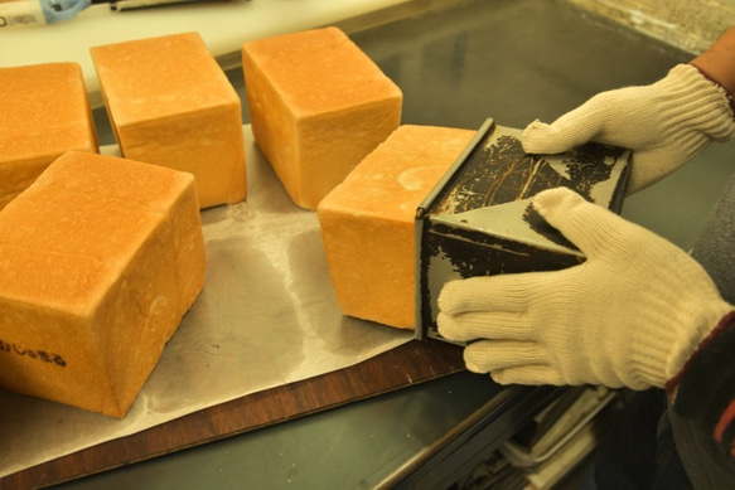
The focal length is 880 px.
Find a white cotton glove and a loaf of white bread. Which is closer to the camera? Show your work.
White cotton glove: at (586, 306), depth ~ 60.3 cm
Loaf of white bread: at (383, 221), depth ~ 66.5 cm
Compare the depths: 60.3 < 66.5
Closer to the camera: white cotton glove
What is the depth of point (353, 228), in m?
0.681
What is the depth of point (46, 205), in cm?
67.0
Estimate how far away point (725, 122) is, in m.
0.724
